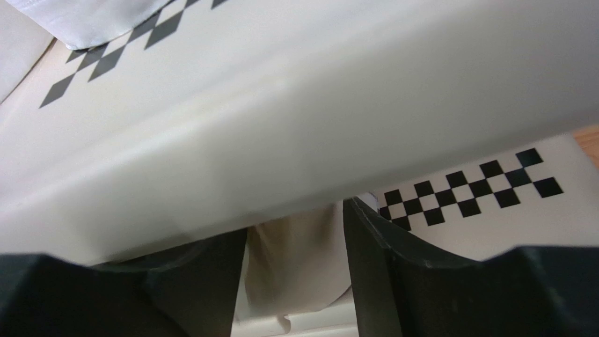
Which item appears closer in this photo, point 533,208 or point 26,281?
point 26,281

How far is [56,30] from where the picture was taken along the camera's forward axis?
4.28 inches

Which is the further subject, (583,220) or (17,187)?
(583,220)

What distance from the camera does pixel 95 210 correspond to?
63 mm

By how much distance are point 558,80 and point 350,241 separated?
0.319 feet

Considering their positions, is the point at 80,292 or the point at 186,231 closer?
the point at 80,292

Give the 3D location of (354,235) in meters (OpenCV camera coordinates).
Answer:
(0.023, 0.027, 0.118)

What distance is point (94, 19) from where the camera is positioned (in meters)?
0.101

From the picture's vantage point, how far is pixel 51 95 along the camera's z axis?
0.332ft

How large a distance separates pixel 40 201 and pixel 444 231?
8.84 inches

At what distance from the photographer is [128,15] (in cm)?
10.0

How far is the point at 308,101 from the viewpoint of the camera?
4.7 cm

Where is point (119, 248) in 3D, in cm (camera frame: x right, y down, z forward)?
(-4.0, 1.9, 6.9)

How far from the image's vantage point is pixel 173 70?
0.065 meters

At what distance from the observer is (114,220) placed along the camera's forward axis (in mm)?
64

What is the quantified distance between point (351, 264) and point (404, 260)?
0.204 feet

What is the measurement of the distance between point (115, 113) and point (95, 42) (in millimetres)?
61
